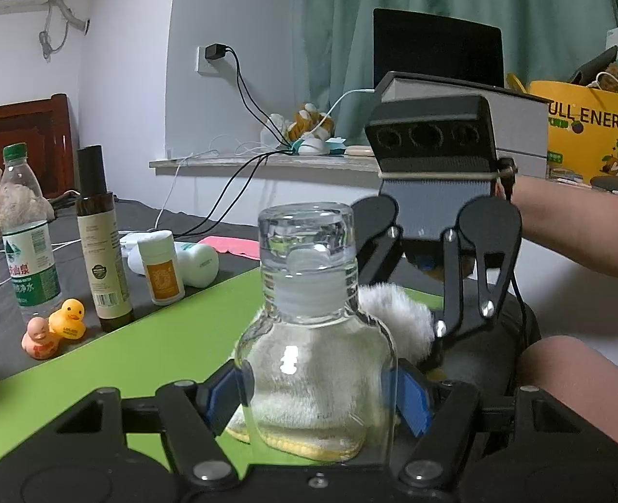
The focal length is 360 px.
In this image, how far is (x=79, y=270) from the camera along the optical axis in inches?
20.78

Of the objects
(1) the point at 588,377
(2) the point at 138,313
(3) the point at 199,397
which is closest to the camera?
(3) the point at 199,397

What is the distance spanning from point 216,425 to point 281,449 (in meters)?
0.027

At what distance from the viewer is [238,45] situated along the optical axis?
1.074 meters

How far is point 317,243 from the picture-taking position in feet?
0.361

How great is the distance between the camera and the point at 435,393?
101 mm

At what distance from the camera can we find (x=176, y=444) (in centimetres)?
6.5

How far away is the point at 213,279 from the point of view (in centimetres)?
47.9

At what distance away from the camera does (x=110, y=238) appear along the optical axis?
1.082 ft

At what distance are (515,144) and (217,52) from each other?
0.911 meters

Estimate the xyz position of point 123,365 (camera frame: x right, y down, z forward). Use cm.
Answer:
(-17.2, 10.1, 28.7)

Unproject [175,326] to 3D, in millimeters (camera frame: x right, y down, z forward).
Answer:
(-142, 77, 357)

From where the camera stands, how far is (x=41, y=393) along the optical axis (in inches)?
9.08

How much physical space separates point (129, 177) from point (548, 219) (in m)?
1.319

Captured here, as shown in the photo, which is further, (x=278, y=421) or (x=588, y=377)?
(x=588, y=377)

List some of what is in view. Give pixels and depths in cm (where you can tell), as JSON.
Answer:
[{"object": "bottle", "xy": [317, 334], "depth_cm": 11.0}, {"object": "clear cap", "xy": [308, 232]}]

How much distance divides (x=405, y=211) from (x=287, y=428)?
170 millimetres

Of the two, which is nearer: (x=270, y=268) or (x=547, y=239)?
(x=270, y=268)
